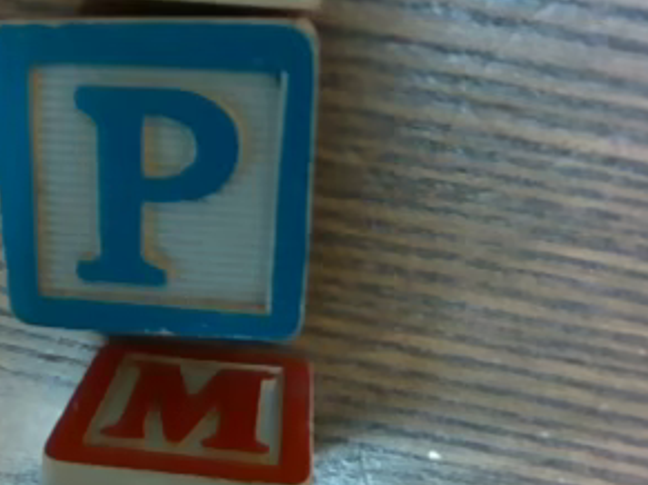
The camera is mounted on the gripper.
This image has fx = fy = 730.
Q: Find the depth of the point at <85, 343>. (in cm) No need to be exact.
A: 10
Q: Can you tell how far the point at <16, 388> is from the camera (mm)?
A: 105
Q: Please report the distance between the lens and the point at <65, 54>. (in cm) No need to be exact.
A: 6
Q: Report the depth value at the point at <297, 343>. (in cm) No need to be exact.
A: 10
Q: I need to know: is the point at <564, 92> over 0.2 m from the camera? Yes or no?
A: No.
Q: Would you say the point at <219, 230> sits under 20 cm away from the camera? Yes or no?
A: Yes.
